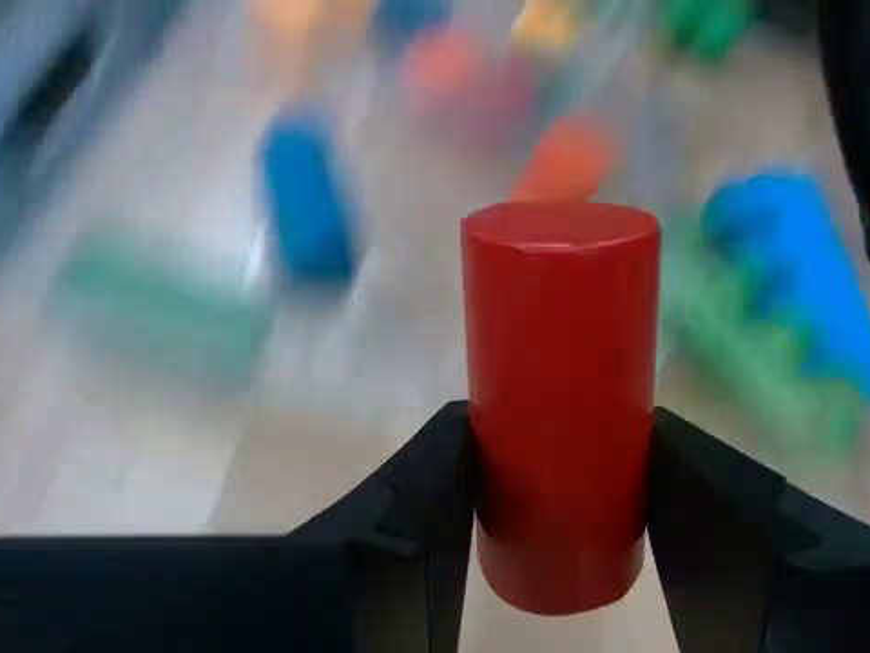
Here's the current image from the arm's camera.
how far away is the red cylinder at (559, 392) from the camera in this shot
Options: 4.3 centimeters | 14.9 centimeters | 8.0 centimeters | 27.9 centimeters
8.0 centimeters
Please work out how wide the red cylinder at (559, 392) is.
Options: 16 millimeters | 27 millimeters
27 millimeters
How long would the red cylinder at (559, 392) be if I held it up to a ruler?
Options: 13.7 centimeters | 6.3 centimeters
6.3 centimeters
